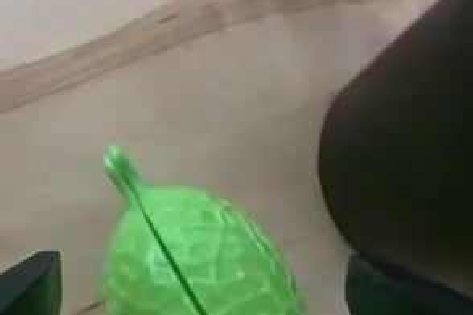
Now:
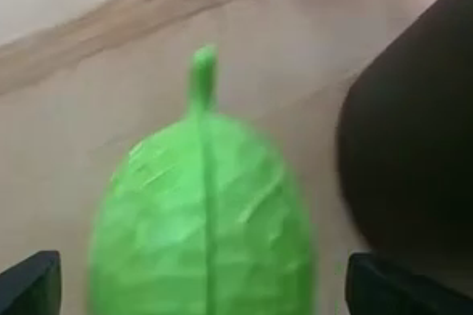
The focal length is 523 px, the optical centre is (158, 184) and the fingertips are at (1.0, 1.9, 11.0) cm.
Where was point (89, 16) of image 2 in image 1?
[116, 34]
